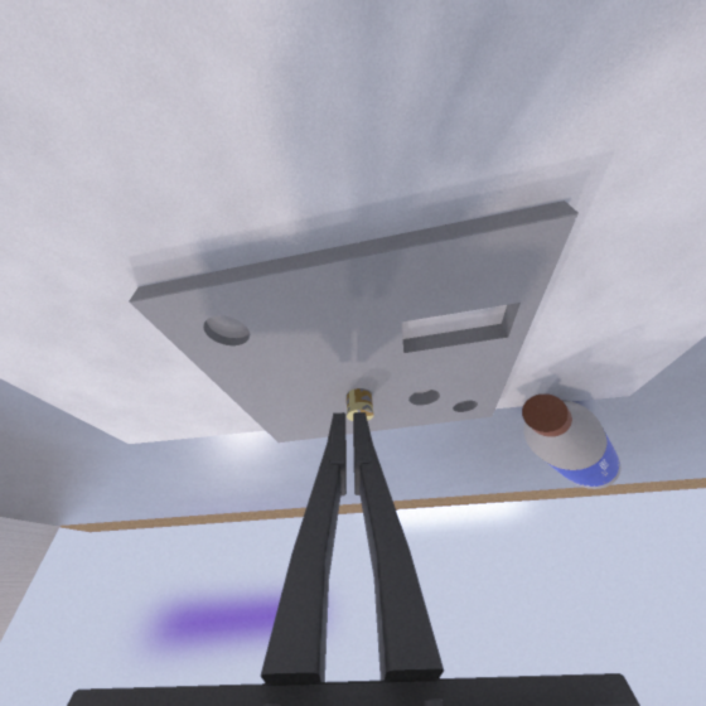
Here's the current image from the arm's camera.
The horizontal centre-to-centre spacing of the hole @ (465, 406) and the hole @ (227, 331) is 8 inches.
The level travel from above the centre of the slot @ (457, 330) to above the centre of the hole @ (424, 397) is 3 inches.
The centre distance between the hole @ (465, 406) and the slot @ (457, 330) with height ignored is 4 inches.
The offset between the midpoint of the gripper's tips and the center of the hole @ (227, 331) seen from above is 3 inches.
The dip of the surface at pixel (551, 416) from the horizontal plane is 90 deg.
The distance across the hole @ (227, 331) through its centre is 1 inch.
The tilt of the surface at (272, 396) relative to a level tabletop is 0 deg.
